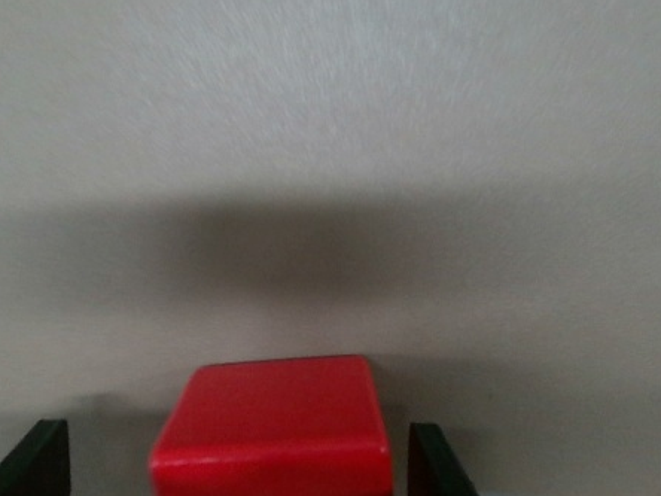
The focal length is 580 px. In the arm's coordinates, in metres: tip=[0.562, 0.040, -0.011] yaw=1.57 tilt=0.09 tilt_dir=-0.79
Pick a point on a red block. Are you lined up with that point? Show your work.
Red block: at (280, 459)
Spot straight below the gripper: (240, 436)
Error right in the image ≈ 0.014 m
Error up in the image ≈ 0.022 m (as if seen from straight overhead; perspective puts the point's pixel below the landing spot)
Image right, in the arm's axes = (cos(yaw), sin(yaw)) = (cos(1.57), sin(1.57)) = (0.001, 1.000)
Image up, in the arm's axes = (-sin(yaw), cos(yaw)) = (-1.000, 0.001)
Move = error right * image right + error up * image up = 0.014 * (0.001, 1.000) + 0.022 * (-1.000, 0.001) = (-0.022, 0.014) m
Target = tip + move = (0.562, 0.040) + (-0.022, 0.014) = (0.540, 0.054) m
Length of the move = sqrt((-0.022)^2 + 0.014^2) = 0.026 m
Lined up (within 0.02 m)? 0.026 >= 0.02, so no
